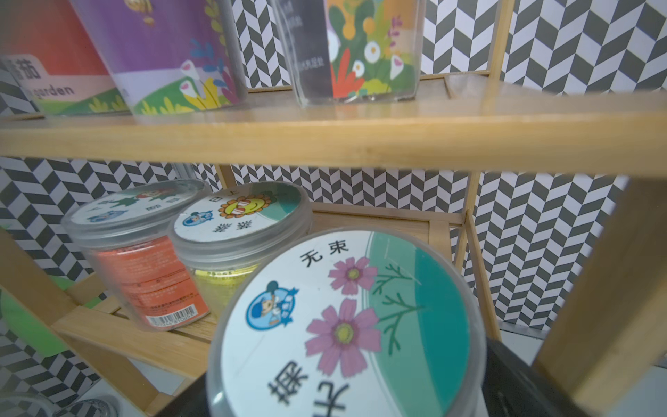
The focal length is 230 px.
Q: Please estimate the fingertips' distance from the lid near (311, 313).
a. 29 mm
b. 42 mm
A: a
